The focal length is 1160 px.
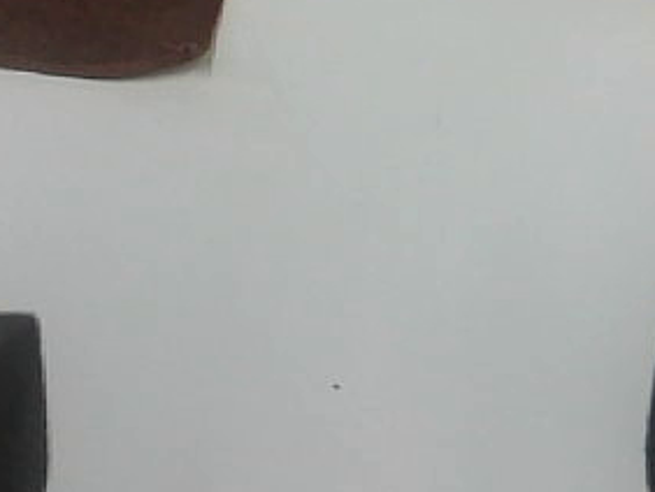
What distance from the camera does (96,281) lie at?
0.399 meters

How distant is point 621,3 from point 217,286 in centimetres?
20.9

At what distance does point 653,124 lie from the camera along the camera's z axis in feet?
1.436

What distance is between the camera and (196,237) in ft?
1.342

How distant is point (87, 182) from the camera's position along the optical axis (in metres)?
0.421

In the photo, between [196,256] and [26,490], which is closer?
[26,490]

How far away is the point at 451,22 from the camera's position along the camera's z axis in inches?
18.29

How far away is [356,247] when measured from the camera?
407mm

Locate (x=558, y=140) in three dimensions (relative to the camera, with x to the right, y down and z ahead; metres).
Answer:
(0.087, -0.039, 0.433)

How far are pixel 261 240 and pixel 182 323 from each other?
41 millimetres

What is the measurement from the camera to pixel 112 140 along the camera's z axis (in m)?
0.431

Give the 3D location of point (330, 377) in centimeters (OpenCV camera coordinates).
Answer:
(0.1, 4.2, 38.2)

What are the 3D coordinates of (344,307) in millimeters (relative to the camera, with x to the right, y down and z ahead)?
(6, 20, 395)

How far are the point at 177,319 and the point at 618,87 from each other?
19.3 cm

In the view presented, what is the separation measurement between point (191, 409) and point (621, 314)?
145 mm

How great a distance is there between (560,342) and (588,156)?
7.9 cm

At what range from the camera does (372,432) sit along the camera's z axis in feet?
1.222

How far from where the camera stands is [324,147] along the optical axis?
431mm

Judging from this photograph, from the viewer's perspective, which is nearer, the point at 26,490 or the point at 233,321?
the point at 26,490

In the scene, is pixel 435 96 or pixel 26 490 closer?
pixel 26 490

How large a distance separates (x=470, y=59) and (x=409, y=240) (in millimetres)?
89
